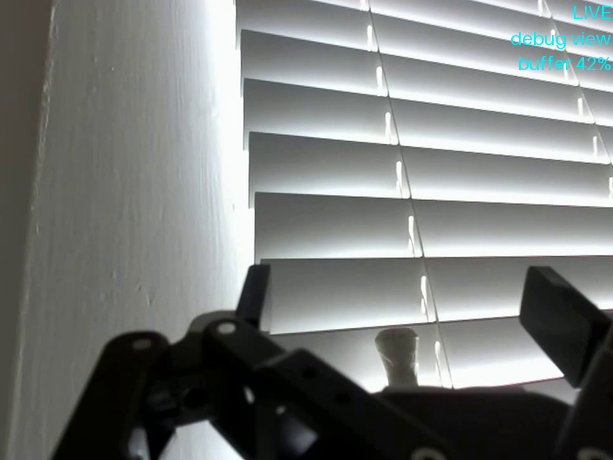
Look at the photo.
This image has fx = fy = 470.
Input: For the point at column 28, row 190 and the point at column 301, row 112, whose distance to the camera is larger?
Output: The point at column 301, row 112.
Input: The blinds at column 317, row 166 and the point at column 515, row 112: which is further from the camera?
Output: The point at column 515, row 112.
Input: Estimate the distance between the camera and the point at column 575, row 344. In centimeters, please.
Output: 13 centimetres.
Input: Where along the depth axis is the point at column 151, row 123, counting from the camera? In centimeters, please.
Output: 33 centimetres.
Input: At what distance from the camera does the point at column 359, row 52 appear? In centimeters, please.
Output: 37 centimetres.
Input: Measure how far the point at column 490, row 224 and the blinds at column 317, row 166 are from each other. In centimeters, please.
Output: 14 centimetres.
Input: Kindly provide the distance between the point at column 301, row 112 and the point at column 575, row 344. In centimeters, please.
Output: 24 centimetres.
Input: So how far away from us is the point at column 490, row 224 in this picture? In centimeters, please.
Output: 35 centimetres.
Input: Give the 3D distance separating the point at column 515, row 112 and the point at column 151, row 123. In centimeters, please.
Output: 31 centimetres.
